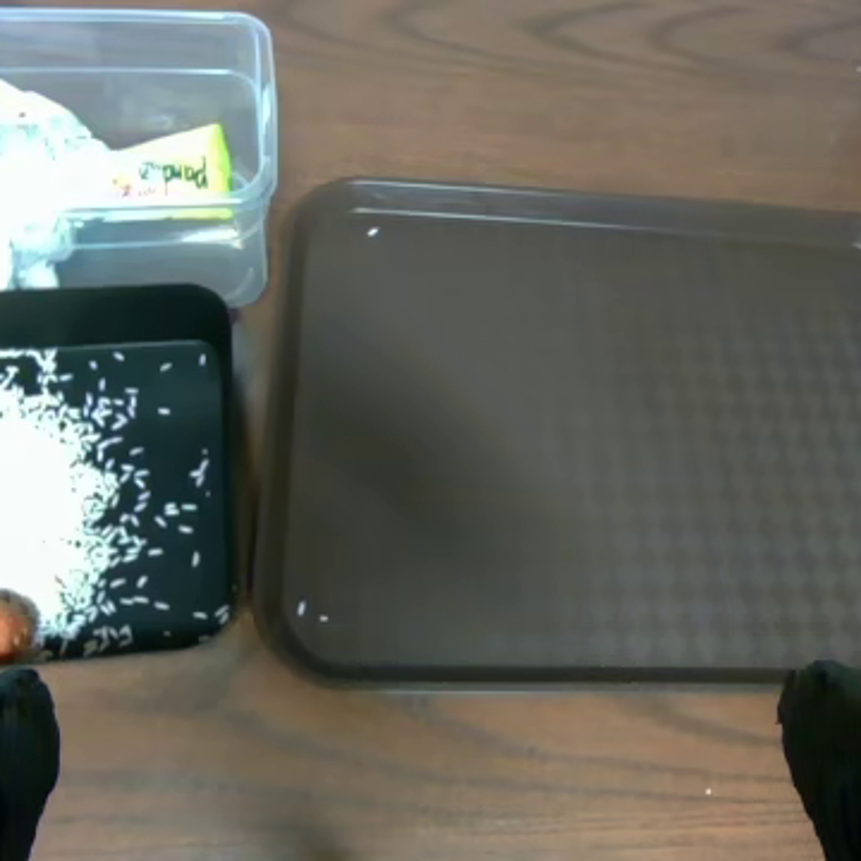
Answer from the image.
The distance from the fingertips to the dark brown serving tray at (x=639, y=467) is 34.8cm.
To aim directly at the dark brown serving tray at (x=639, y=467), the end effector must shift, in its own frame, down.
